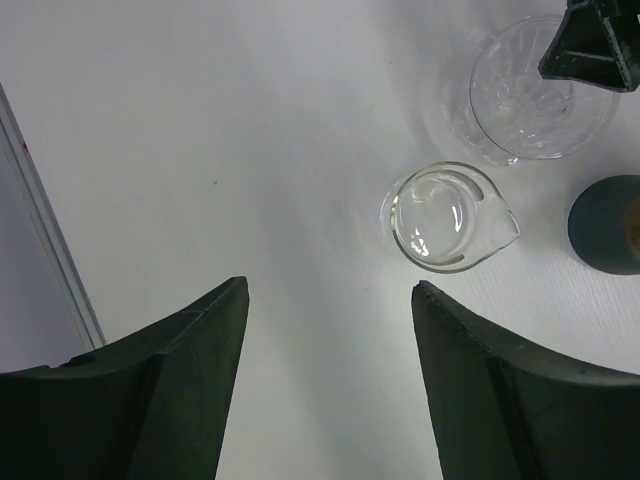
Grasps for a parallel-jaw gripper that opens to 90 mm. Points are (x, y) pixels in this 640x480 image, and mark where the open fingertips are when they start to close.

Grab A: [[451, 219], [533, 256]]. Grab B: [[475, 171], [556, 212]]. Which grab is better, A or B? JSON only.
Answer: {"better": "A", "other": "finger_hits_object"}

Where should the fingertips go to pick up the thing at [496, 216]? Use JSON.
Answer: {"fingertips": [[441, 155], [444, 282]]}

